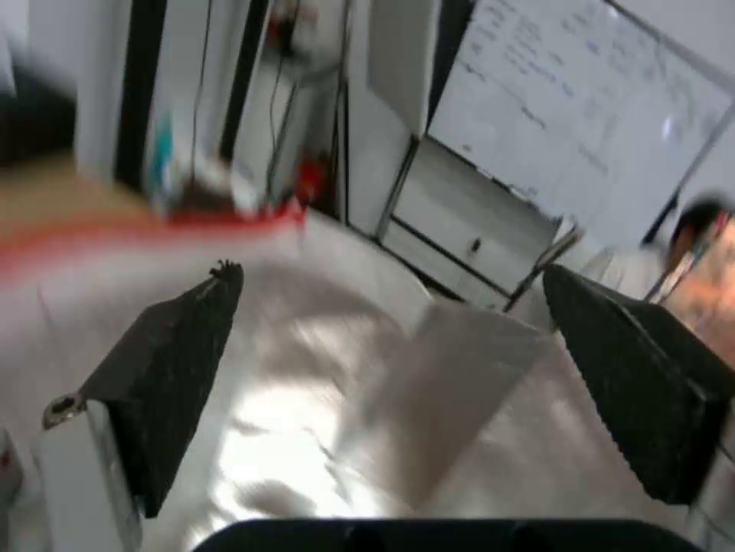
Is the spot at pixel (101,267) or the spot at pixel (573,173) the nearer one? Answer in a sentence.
When the spot at pixel (101,267) and the spot at pixel (573,173) are compared by distance to the camera, the closer is the spot at pixel (101,267).
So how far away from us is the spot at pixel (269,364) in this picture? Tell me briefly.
The spot at pixel (269,364) sits 29 centimetres from the camera.
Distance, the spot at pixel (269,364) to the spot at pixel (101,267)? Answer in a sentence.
The Euclidean distance from the spot at pixel (269,364) to the spot at pixel (101,267) measures 15 centimetres.
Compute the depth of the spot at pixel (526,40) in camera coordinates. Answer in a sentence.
In camera coordinates, the spot at pixel (526,40) has a depth of 240 centimetres.
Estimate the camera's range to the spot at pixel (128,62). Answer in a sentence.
The distance between the lens and the spot at pixel (128,62) is 71 centimetres.
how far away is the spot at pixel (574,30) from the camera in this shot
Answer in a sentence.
Measured from the camera, the spot at pixel (574,30) is 234 centimetres away.
